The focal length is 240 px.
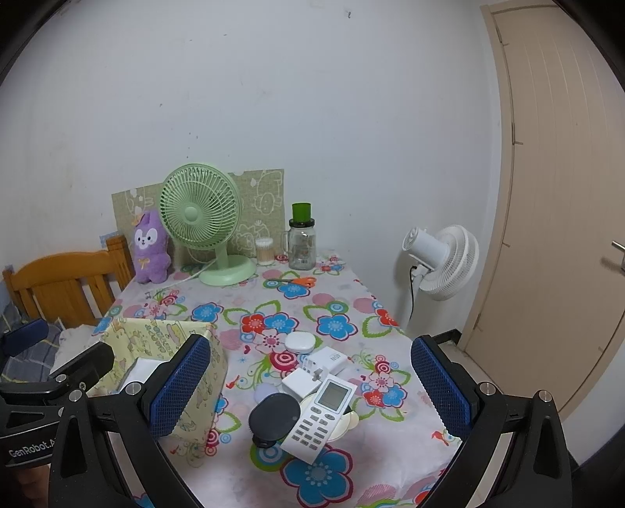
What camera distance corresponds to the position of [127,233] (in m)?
0.640

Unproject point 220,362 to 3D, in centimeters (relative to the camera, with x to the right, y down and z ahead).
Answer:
(-13.8, 14.6, 33.0)

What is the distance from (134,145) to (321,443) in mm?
876

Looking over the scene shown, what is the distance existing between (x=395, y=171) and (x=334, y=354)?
0.696 m

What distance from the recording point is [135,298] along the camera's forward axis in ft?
1.784

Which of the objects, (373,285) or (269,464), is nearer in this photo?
(269,464)

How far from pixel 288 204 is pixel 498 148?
3.590 feet

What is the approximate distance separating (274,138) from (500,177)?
3.524 ft

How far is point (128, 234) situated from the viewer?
643 mm

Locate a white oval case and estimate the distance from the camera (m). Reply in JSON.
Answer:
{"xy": [299, 342], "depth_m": 0.405}

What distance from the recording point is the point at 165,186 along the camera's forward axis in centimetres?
46.8

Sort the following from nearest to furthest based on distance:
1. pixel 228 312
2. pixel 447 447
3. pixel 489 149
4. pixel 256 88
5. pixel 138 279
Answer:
pixel 447 447
pixel 228 312
pixel 256 88
pixel 138 279
pixel 489 149

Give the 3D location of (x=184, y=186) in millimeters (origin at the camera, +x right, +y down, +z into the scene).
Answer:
(-283, -183, 468)

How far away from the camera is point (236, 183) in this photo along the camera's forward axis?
26.99 inches

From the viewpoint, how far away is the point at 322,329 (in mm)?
460

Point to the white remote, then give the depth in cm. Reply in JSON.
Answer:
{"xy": [320, 418], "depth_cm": 25.1}

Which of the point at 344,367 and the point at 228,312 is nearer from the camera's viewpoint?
the point at 344,367

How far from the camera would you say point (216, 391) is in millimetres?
302

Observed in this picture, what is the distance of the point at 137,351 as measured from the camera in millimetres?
336

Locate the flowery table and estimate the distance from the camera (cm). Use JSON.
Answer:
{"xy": [336, 296], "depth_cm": 56.8}
